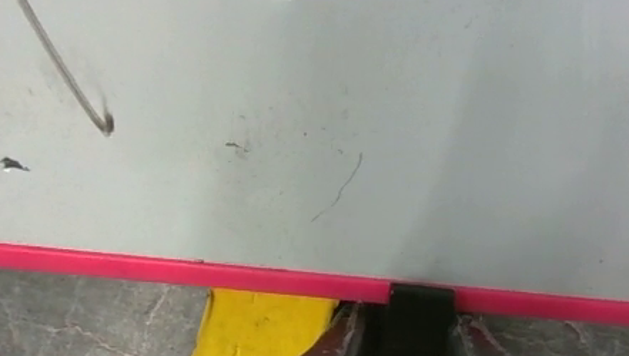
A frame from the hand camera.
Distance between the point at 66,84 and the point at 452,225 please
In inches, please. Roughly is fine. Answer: About 3 inches apart.
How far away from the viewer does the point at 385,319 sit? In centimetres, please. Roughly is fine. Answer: 12 centimetres.
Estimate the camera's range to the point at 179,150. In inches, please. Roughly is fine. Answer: I'd say 5 inches.
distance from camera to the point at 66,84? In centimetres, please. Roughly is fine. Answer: 12 centimetres from the camera.
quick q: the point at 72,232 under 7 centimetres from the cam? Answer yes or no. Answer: No
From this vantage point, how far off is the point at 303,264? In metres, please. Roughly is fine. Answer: Around 0.13 metres.
